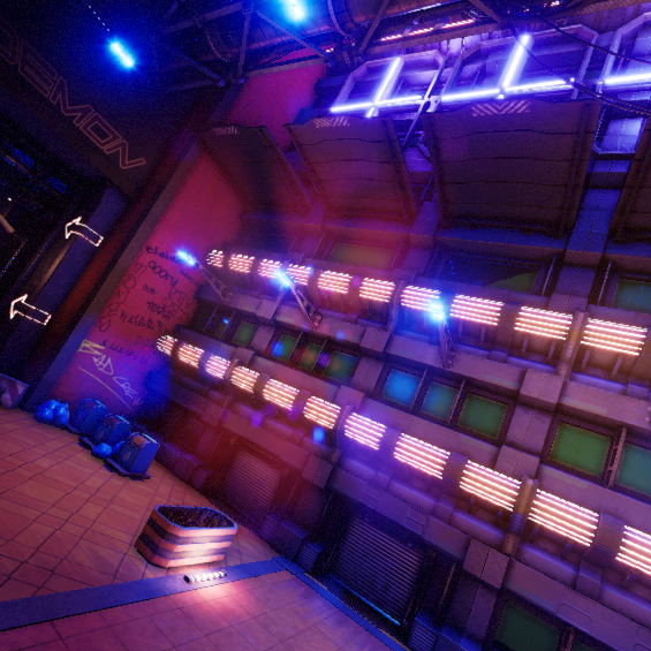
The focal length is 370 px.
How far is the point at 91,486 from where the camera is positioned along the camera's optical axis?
9.11m

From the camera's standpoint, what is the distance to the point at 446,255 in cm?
1378

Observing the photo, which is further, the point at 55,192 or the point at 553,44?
the point at 55,192

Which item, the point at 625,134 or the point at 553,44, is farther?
the point at 553,44

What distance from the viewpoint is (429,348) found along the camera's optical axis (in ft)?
39.0

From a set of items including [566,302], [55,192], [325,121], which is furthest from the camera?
[55,192]

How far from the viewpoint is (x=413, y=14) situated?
10.7m

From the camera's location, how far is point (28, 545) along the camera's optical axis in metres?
5.79

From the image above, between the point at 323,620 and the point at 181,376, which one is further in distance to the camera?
the point at 181,376

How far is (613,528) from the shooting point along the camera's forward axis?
783cm

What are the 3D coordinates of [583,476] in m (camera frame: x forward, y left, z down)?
(9.34, -6.47, 3.81)

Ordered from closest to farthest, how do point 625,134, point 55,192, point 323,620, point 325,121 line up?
1. point 323,620
2. point 325,121
3. point 625,134
4. point 55,192

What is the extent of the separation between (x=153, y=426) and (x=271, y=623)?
1107 cm

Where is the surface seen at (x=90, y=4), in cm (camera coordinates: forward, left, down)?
(1373, 863, -1173)

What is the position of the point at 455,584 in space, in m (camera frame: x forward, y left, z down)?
(9.32, -3.33, 6.68)

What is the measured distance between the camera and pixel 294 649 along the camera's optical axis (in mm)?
6494

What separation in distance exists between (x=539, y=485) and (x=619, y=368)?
12.4 feet

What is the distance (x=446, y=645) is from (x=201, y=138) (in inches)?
745

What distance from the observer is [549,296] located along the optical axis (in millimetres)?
11678

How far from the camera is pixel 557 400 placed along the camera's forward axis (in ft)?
32.0

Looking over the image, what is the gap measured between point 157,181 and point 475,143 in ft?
41.8

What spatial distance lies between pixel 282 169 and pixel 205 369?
346 inches

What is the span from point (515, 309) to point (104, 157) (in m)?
16.1
